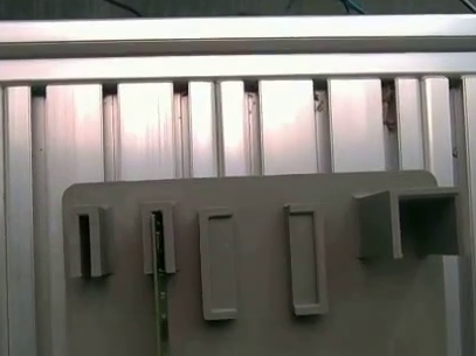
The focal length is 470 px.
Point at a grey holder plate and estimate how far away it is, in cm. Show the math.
Pixel: (268, 315)
Opposite edges: (72, 347), (444, 333)
Span in pixels = √((444 − 72)² + (347 − 333)²) = 372 px
Actual span ≈ 20.4 cm
Distance = focal length × actual span ÷ span in pixels = 470 × 20.4 ÷ 372 = 25.8 cm
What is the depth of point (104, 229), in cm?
23.9
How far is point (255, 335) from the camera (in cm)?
25.1
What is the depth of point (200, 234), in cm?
24.1
